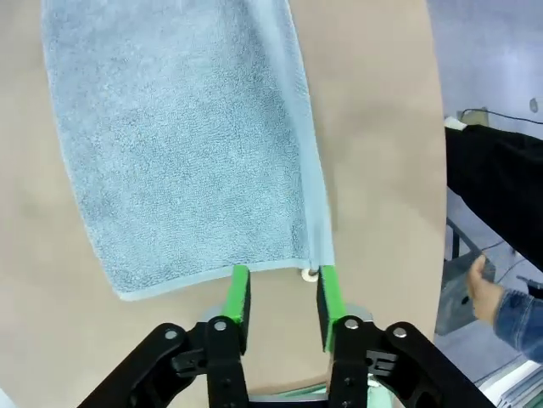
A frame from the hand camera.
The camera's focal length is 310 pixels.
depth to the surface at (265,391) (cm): 28.0
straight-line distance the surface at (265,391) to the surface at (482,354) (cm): 221.1
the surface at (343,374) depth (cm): 8.2
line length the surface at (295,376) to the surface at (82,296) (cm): 21.4
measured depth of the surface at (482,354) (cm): 166.5
